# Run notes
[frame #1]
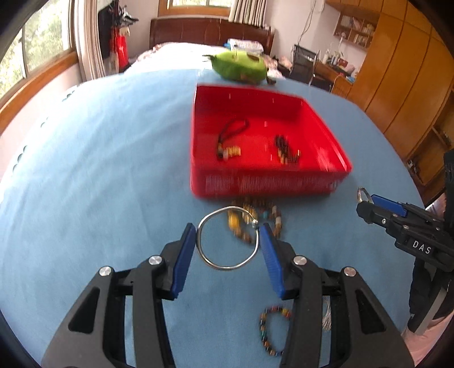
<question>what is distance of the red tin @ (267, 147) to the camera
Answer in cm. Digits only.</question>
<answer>32.4</answer>
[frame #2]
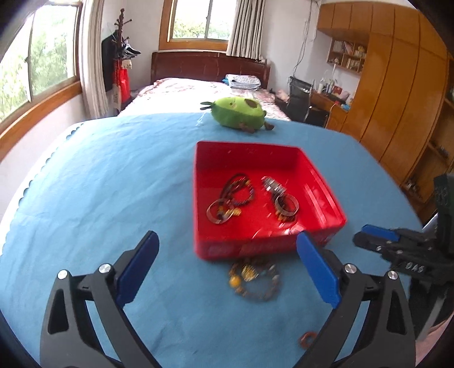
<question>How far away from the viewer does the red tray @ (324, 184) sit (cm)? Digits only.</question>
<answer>31.6</answer>
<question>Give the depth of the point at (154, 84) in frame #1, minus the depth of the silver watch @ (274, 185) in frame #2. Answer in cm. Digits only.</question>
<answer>7.4</answer>
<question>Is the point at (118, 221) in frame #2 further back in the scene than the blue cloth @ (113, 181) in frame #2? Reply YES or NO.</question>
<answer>NO</answer>
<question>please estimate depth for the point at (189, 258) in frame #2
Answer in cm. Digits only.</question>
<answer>24.1</answer>
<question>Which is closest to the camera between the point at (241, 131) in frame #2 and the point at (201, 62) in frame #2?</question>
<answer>point at (241, 131) in frame #2</answer>
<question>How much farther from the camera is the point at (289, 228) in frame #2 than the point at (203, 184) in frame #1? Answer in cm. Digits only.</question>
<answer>9.1</answer>
